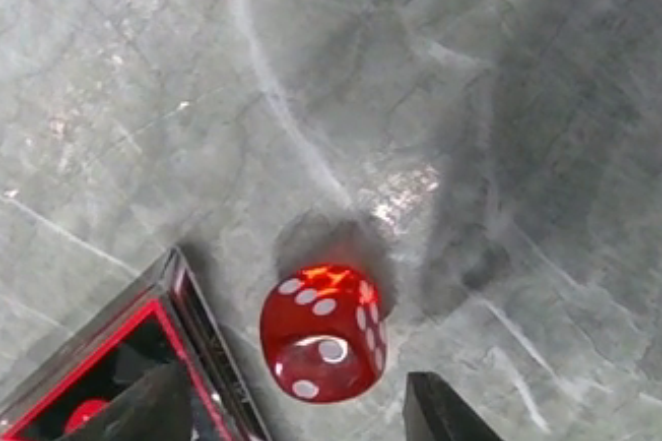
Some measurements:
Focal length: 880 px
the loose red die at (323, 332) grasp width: 2 centimetres
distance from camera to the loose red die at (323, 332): 14 centimetres
